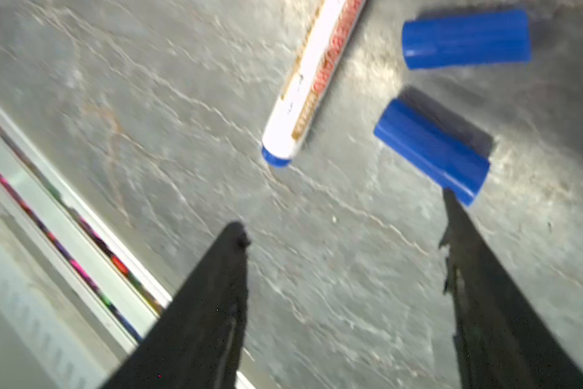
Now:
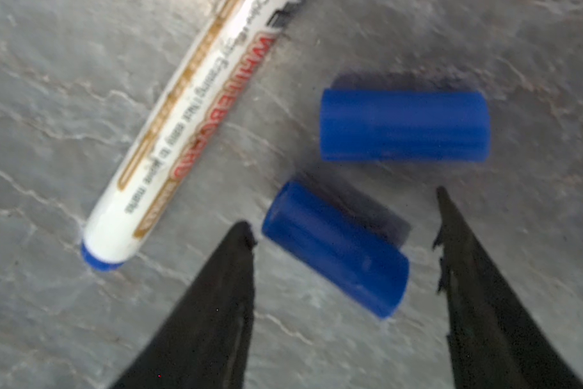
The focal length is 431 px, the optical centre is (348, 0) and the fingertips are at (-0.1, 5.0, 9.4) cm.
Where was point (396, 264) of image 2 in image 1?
[476, 161]
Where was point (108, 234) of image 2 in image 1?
[275, 132]
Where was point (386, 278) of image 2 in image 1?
[467, 169]
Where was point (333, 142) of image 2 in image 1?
[413, 59]
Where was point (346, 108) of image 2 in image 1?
[420, 30]
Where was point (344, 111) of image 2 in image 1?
[418, 33]
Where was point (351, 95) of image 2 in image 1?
[423, 21]
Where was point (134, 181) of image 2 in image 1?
[289, 92]
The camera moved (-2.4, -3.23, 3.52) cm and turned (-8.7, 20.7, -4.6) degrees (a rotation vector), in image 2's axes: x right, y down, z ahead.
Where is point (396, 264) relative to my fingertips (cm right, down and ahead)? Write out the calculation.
Match in image 1: (476, 161)
Lens distortion: small
Corrected for the turn = (476, 161) rotated by (8.7, -20.7, 4.6) degrees = (305, 88)
Shift in y = 88 − 264 = -176 px
Pixels from centre = 88 − 0 = 88 px
Depth = (focal length × move down − pixels from centre × move ahead) / shift = (431 × (-3.23) − 88 × 3.52) / (-176) = (-1392.13 − 309.76) / (-176) = -1701.89 / (-176) = 9.7 cm
Right of the camera ≈ 1.1 cm
Down from the camera ≈ 5.6 cm
Offset = (right, down, depth) − fingertips = (1.1, 5.6, 9.7) − (-0.1, 5.0, 9.4) = (1.2, 0.6, 0.3) cm
Is that point where the fingertips would close? yes
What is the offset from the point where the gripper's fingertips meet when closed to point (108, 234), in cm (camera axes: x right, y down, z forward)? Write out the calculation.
Match in image 1: (275, 132)
Lens distortion: small
Corrected for the turn = (275, 132) rotated by (8.7, -20.7, 4.6) degrees = (93, 62)
Shift in y = 62 − 234 = -172 px
Pixels from centre = 62 − 0 = 62 px
Depth = (focal length × move down − pixels from centre × move ahead) / shift = (431 × (-3.23) − 62 × 3.52) / (-172) = (-1392.13 − 218.24) / (-172) = -1610.37 / (-172) = 9.4 cm
Right of the camera ≈ -5.2 cm
Down from the camera ≈ 4.8 cm
Offset = (right, down, depth) − fingertips = (-5.2, 4.8, 9.4) − (-0.1, 5.0, 9.4) = (-5.1, -0.2, 0.0) cm
Is that point where the fingertips would close? no
